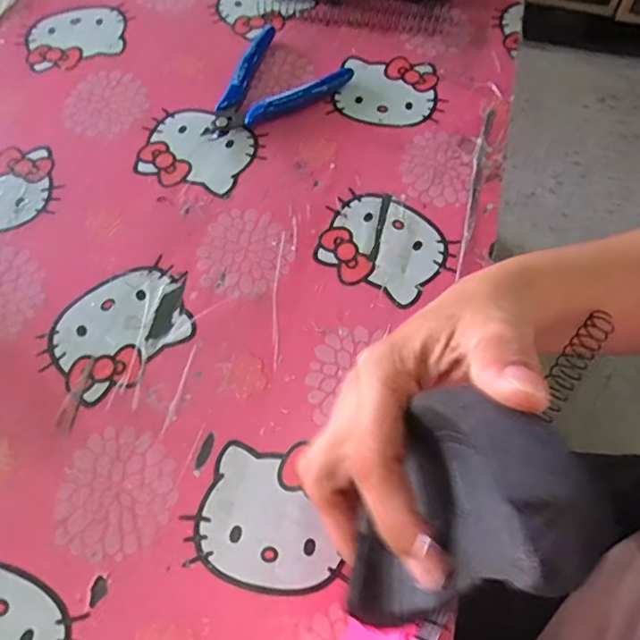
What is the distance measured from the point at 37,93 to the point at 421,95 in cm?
29.6

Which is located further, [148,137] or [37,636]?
[148,137]

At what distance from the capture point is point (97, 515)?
0.286 metres

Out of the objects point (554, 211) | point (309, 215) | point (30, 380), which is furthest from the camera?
point (554, 211)

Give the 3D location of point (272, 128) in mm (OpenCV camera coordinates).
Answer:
(-35, -140, 403)

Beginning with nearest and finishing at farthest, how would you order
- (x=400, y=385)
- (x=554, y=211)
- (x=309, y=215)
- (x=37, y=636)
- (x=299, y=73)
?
(x=400, y=385) < (x=37, y=636) < (x=309, y=215) < (x=299, y=73) < (x=554, y=211)

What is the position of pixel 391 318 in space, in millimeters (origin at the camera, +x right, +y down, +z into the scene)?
(44, -1, 340)

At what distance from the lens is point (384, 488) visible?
18.2 cm

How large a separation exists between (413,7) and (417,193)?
194 millimetres

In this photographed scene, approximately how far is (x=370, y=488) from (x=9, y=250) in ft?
0.977

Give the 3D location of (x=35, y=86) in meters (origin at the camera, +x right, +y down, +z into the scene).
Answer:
(-0.221, -0.182, 0.430)

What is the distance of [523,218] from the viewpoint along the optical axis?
1.381 m

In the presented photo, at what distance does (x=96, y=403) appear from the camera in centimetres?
31.4

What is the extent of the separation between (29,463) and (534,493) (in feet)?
0.878

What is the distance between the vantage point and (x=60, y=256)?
14.01 inches

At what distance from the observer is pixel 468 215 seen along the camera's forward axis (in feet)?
1.230

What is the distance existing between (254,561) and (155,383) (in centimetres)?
11.2

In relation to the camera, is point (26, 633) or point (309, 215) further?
point (309, 215)

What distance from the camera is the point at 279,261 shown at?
35.9 cm

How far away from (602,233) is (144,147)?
1326 mm

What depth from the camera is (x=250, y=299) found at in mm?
345

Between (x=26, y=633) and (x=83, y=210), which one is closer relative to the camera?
(x=26, y=633)

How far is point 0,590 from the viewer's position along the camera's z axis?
0.886 feet
